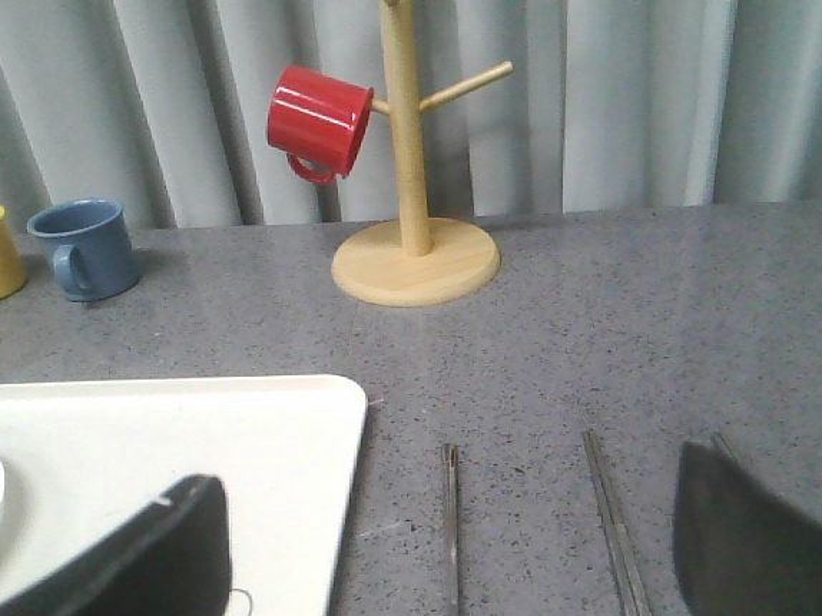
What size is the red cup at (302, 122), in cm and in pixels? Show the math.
Real size ≈ 7.2 cm
Endpoints: (268, 111), (361, 141)
Size in the image = √((361 - 268)² + (141 - 111)²) = 98 px
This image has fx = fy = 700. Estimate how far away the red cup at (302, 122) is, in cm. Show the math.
Distance = focal length · real size / size in the image = 700 · 7.2 / 98 = 51.4 cm
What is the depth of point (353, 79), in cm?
65.1
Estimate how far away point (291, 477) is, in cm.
41.5
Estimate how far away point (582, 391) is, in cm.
46.7
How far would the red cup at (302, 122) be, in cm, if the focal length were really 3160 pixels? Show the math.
Distance = focal length · real size / size in the image = 3160 · 7.2 / 98 = 232.2 cm
